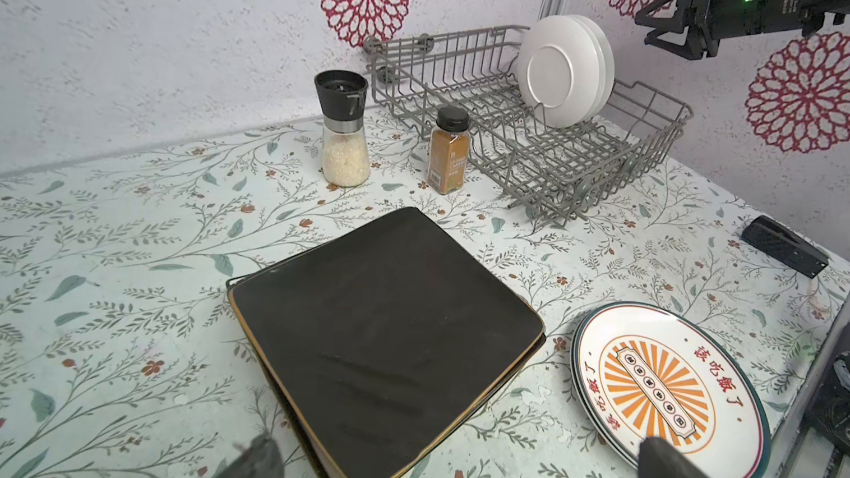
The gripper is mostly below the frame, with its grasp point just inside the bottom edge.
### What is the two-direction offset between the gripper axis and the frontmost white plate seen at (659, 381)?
The gripper should go 0.198 metres right and 0.195 metres down.

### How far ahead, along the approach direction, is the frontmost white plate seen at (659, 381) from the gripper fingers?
About 0.213 metres.

